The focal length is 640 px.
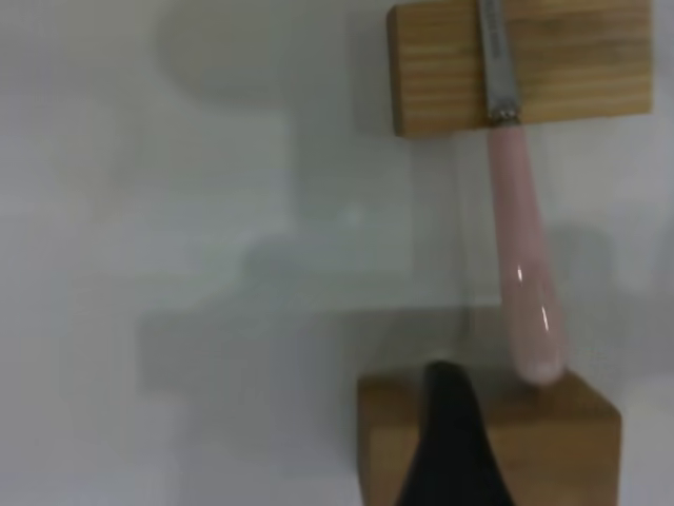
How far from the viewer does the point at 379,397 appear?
0.17m

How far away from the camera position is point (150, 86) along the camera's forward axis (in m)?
0.17

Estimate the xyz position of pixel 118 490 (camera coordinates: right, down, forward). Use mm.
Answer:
(-66, 67, 190)

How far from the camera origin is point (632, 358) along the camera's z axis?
0.20 m

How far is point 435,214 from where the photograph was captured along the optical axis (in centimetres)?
18.4

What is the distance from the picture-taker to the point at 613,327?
193mm

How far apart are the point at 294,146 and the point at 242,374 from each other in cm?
6.7

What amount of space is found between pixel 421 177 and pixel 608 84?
52 mm

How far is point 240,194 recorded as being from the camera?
17.9 centimetres

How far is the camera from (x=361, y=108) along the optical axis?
0.18 m

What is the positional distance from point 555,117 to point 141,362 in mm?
129

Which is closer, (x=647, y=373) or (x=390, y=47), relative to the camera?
(x=390, y=47)

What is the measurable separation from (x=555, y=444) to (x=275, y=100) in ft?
0.37

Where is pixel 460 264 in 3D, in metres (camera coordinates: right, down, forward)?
(0.034, 0.001, 0.186)

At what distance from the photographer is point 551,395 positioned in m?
0.17

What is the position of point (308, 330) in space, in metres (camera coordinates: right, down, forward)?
(-0.010, 0.020, 0.187)

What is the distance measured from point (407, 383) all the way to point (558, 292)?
0.169ft

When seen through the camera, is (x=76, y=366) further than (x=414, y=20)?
Yes

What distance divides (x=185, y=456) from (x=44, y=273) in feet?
0.22

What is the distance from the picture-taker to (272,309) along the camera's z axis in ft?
0.61

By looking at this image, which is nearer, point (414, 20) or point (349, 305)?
point (414, 20)
